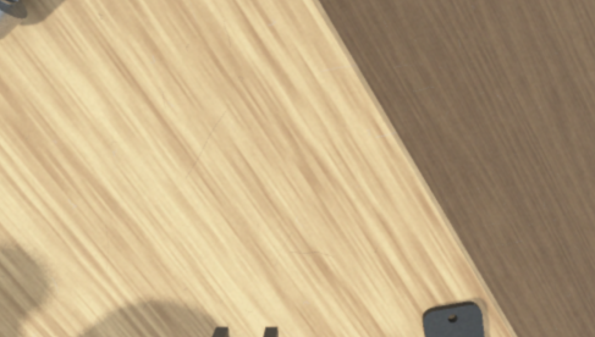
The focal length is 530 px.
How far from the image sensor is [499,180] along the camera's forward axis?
1.021 metres

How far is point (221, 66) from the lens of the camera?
7.71 inches

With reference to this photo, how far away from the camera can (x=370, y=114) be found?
7.78 inches

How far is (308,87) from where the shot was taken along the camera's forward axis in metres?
0.196

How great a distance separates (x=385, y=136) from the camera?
199mm

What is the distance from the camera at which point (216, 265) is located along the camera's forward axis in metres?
0.215

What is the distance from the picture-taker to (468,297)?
214 millimetres

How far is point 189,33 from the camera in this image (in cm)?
19.4

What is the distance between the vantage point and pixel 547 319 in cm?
108.9
